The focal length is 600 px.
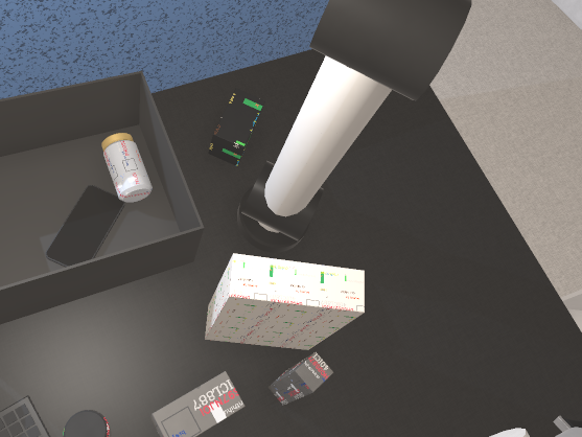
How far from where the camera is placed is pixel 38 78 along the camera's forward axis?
4.263ft

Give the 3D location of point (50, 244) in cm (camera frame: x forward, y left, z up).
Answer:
(102.6, 41.4, -4.4)

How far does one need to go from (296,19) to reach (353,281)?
95.1 cm

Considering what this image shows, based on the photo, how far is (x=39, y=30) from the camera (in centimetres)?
117.3

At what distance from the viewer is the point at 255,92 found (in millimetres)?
1259

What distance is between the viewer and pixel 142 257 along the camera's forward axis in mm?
947

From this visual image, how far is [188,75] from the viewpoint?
5.136 feet

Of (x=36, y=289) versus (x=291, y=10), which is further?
(x=291, y=10)

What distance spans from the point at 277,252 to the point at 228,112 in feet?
0.920

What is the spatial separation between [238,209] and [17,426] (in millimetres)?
510

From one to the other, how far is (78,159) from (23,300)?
0.308 m

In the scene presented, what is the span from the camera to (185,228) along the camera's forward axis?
1046 millimetres

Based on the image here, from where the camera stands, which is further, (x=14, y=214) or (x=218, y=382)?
(x=14, y=214)

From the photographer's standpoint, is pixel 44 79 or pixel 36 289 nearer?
pixel 36 289

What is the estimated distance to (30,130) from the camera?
103.3 cm

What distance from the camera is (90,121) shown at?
108.4cm

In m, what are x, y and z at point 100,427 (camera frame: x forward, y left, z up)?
(0.838, 0.268, -0.294)
